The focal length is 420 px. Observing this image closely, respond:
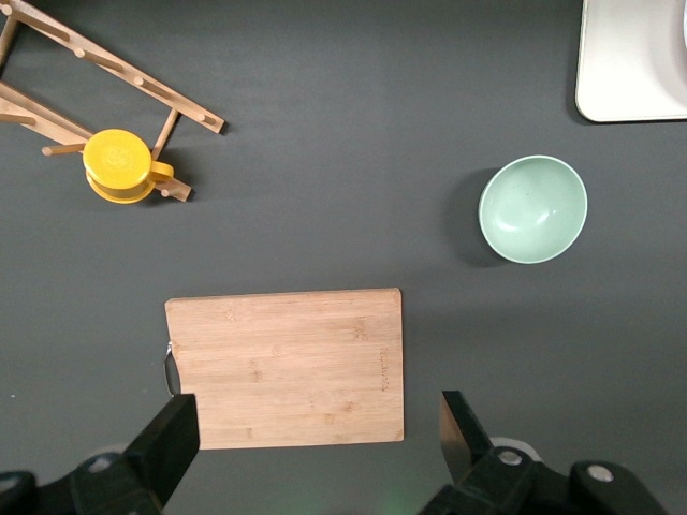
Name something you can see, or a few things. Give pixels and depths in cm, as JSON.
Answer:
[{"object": "board", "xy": [284, 365], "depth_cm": 59.9}]

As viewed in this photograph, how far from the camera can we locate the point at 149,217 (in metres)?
0.566

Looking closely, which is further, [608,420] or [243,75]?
[608,420]

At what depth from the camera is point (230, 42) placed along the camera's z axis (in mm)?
519

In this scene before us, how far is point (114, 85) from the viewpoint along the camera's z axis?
52.9cm

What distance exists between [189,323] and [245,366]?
10.0cm

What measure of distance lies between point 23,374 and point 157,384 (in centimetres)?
20.0

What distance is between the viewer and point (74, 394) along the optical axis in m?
0.623

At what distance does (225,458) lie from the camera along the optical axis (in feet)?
2.124

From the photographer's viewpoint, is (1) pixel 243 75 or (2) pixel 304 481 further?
(2) pixel 304 481

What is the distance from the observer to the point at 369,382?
0.605 metres

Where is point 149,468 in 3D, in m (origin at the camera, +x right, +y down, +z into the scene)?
(-0.055, 0.058, 0.115)

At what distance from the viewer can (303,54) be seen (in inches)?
20.57

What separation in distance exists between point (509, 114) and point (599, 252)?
0.233m

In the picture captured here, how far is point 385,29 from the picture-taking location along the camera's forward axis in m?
0.517

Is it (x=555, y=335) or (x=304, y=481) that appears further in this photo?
(x=304, y=481)

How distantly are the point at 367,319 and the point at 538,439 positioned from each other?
0.338 meters

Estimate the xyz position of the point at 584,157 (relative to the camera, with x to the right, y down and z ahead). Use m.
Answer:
(0.317, -0.140, 0.551)
